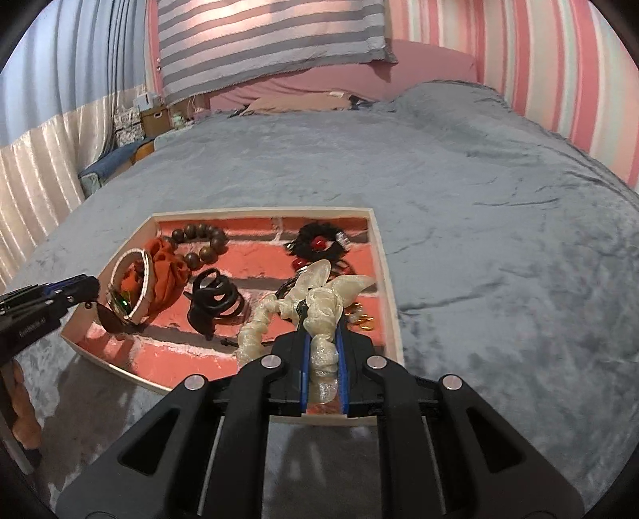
> I want the one farther from the camera, the spot at pixel x=132, y=137 or the spot at pixel x=501, y=369. Answer in a sentence.
Out of the spot at pixel x=132, y=137 and the spot at pixel x=501, y=369, the one further from the camera is the spot at pixel x=132, y=137.
> I want the one farther from the camera, the spot at pixel x=265, y=59 or the spot at pixel x=314, y=201. Answer in a sentence.
Out of the spot at pixel x=265, y=59 and the spot at pixel x=314, y=201, the one further from the camera is the spot at pixel x=265, y=59.
> I want the one farther from the camera, the spot at pixel x=349, y=256 or the spot at pixel x=351, y=79. Answer in a sentence.
Out of the spot at pixel x=349, y=256 and the spot at pixel x=351, y=79, the one further from the camera is the spot at pixel x=351, y=79.
> How much distance separates the camera from the spot at pixel x=186, y=215? Answer in a sentence.
The spot at pixel x=186, y=215 sits 12.6 inches from the camera.
> Estimate the real-world distance between the spot at pixel x=501, y=369 and the spot at pixel x=349, y=256. Answer in a sentence.
Measured in 3D, the distance from the spot at pixel x=501, y=369 to the spot at pixel x=349, y=256 is 8.0 inches.
> Find the distance between the spot at pixel x=265, y=59 and the spot at pixel x=186, y=215. Answer in a sentence.
The straight-line distance between the spot at pixel x=265, y=59 and the spot at pixel x=186, y=215 is 63.4 inches.
